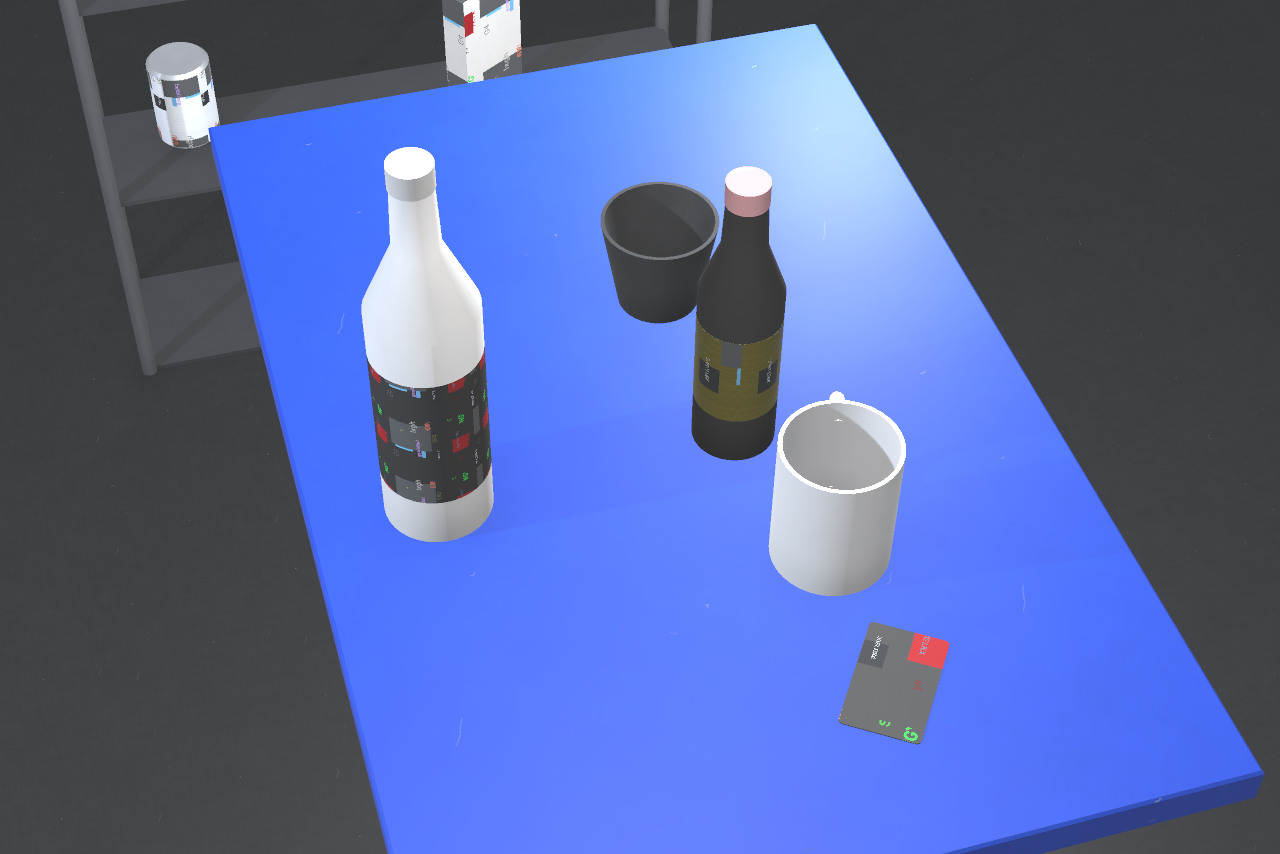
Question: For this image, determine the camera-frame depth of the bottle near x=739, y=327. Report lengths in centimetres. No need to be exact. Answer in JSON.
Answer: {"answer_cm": 139}

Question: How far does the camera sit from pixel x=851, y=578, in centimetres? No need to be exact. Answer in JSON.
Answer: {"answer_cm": 139}

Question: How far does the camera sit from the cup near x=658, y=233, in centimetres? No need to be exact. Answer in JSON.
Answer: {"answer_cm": 160}

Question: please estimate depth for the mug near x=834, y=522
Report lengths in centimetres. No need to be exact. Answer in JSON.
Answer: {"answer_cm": 135}

